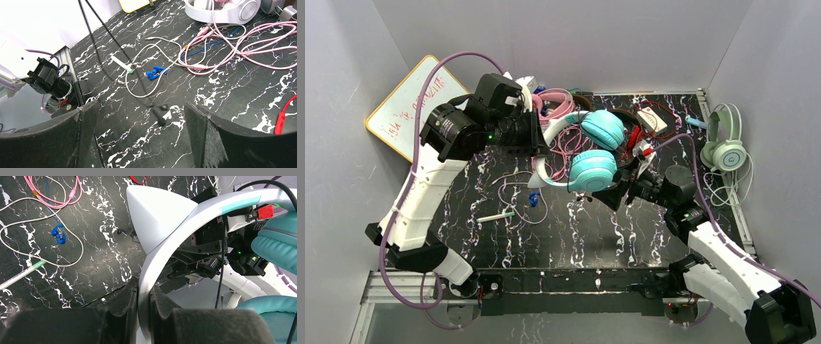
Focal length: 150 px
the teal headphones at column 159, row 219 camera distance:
10.1 cm
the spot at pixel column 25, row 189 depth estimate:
36.9 cm
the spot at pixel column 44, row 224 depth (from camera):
39.9 cm
